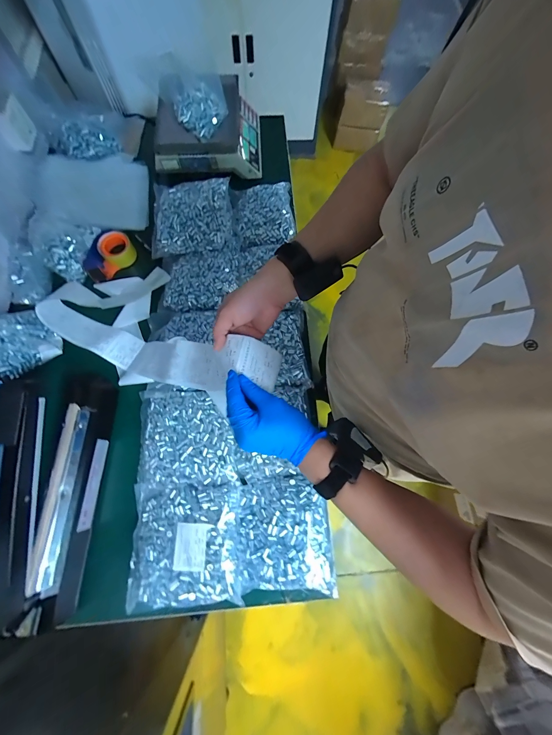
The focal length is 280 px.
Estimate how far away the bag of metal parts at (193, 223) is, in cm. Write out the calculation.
Edges: (154, 218), (233, 219)
True span ~ 21.1 cm
Apparent span = sqrt((233 - 154)**2 + (219 - 218)**2) = 79 px
Depth = focal length * true span / apparent span = 280 * 21.1 / 79 = 74.8 cm
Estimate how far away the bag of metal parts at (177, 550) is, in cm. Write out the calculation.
Edges: (183, 484), (183, 609)
True span ~ 24.5 cm
Apparent span = 609 - 484 = 125 px
Depth = focal length * true span / apparent span = 280 * 24.5 / 125 = 54.9 cm
